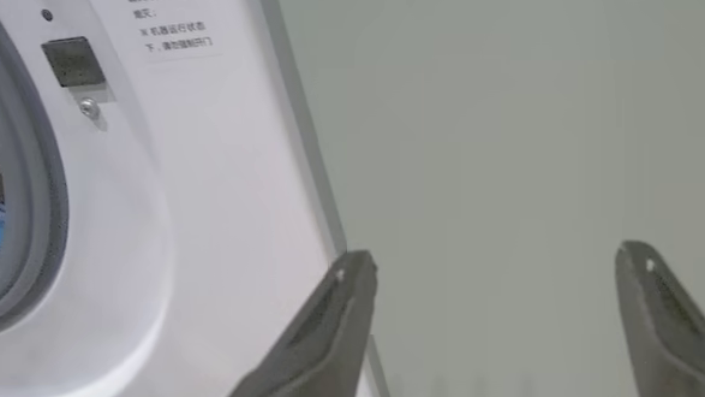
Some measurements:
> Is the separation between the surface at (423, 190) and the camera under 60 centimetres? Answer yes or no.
yes
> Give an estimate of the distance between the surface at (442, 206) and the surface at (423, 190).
approximately 1.2 centimetres
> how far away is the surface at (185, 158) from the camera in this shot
approximately 29.5 centimetres
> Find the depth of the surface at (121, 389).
approximately 40.8 centimetres
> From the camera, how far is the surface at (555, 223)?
approximately 26.9 centimetres
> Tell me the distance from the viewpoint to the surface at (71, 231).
approximately 36.7 centimetres
